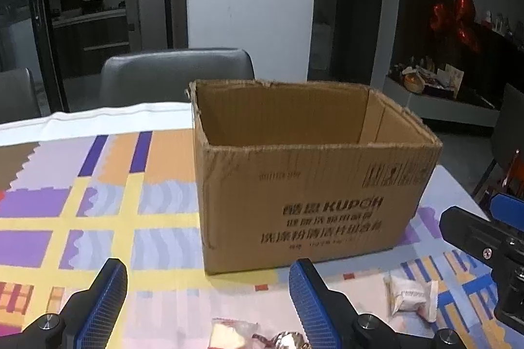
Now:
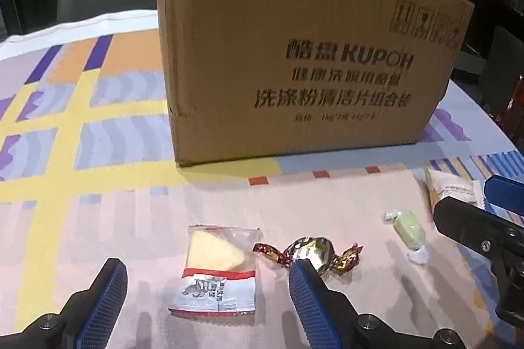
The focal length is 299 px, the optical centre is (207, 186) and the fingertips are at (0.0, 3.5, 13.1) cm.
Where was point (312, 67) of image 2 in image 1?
[301, 218]
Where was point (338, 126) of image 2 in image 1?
[323, 248]
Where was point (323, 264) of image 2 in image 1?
[296, 348]
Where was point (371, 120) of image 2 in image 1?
[349, 242]
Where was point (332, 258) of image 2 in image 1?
[302, 344]
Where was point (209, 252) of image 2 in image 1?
[224, 338]
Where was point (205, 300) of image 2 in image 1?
out of view
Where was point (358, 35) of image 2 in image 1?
[336, 194]
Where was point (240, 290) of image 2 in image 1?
out of view
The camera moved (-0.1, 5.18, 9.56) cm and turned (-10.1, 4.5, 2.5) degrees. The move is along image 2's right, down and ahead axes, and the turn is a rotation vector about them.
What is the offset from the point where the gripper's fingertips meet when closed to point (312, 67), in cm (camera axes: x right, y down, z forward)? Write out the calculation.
Same point in image 1: (301, 218)
Lens distortion: too large to triangulate
Depth by eye ≈ 16.3 cm
Right of the camera ≈ 6.4 cm
Down from the camera ≈ -7.2 cm
From the fingertips = (right, down, depth) − fingertips = (6.4, -7.2, 16.3) − (0.0, 3.5, 13.1) = (6.4, -10.7, 3.2) cm
Between the fingers? no
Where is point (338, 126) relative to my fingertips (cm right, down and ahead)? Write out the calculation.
Same point in image 1: (323, 248)
Lens distortion: too large to triangulate
Depth by eye ≈ 20.5 cm
Right of the camera ≈ 9.8 cm
Down from the camera ≈ -4.5 cm
From the fingertips = (right, down, depth) − fingertips = (9.8, -4.5, 20.5) − (0.0, 3.5, 13.1) = (9.8, -8.0, 7.4) cm
Between the fingers? no
